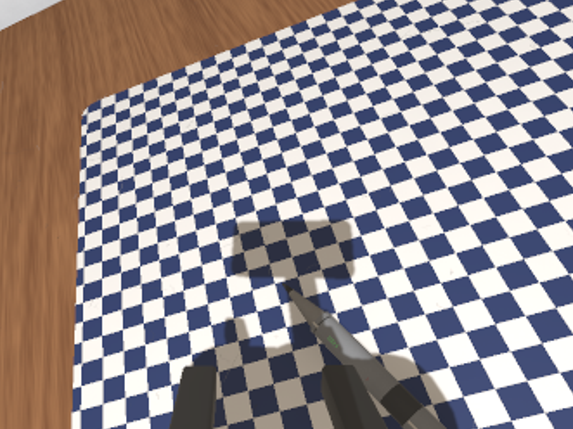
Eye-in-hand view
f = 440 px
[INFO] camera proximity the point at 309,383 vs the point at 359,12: the point at 309,383
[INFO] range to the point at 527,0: 34.4 cm
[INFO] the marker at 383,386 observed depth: 19.7 cm
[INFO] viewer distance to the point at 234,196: 29.3 cm
